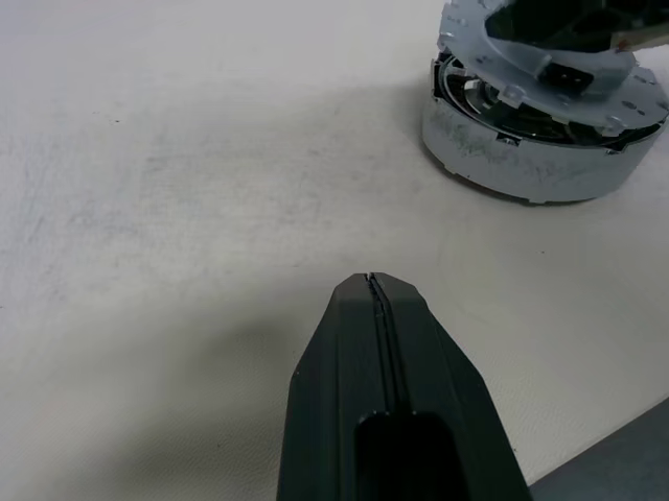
Question: Please estimate how far the surface at x=574, y=412 lies from the surface at x=193, y=324. Use a full sentence.
Answer: The distance of the surface at x=574, y=412 from the surface at x=193, y=324 is about 11.1 cm.

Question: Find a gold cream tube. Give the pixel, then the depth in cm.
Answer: I can't find the gold cream tube in this picture.

Question: Where in the image do you see the motor housing, and how far from the camera (in cm)?
Answer: x=538, y=145, 14.7 cm

Question: how much further is the surface at x=290, y=195 than the surface at x=556, y=427 from the cam
Use a full sentence.
Answer: The surface at x=290, y=195 is more remote from the camera than the surface at x=556, y=427 by 5.9 cm.

